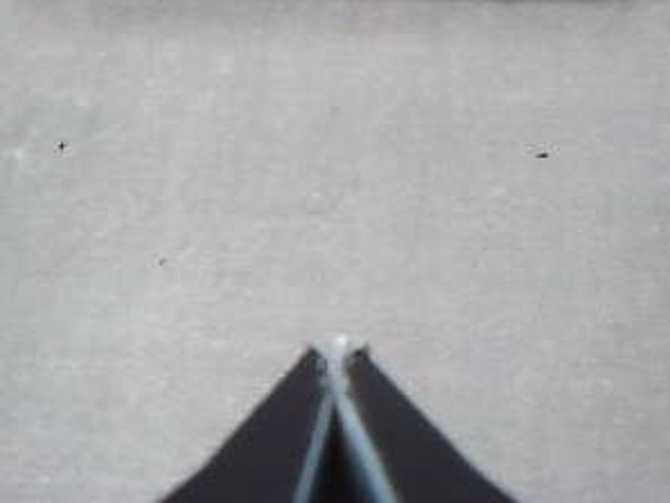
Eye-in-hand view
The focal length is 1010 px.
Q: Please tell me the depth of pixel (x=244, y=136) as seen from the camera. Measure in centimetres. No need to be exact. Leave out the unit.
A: 52
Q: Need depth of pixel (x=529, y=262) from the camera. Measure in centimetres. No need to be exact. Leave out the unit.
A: 47
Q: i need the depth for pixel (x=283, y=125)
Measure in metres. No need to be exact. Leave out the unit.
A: 0.52
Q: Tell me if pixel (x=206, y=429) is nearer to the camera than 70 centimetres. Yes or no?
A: Yes
